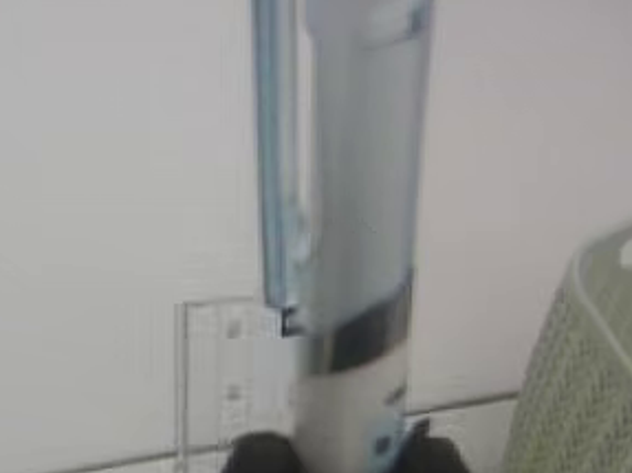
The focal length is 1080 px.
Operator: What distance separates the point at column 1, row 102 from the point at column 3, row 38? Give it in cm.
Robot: 5.1
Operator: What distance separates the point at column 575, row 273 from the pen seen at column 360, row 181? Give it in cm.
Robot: 20.1
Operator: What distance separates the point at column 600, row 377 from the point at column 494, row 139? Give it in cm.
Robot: 27.4
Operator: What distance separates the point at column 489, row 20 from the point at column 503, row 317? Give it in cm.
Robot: 28.2
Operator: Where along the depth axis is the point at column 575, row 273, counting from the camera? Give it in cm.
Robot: 28.2
